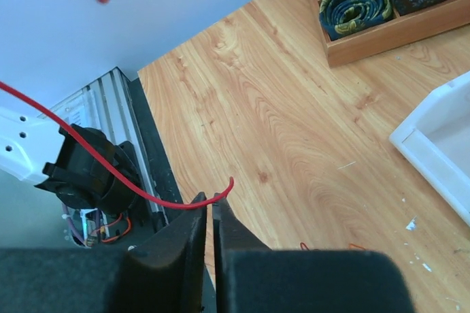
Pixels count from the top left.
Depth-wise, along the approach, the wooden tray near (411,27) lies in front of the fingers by 288 millimeters.
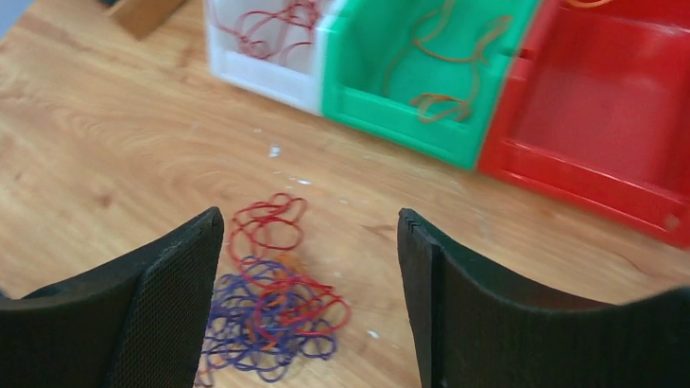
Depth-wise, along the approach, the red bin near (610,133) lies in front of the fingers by 115 millimeters.
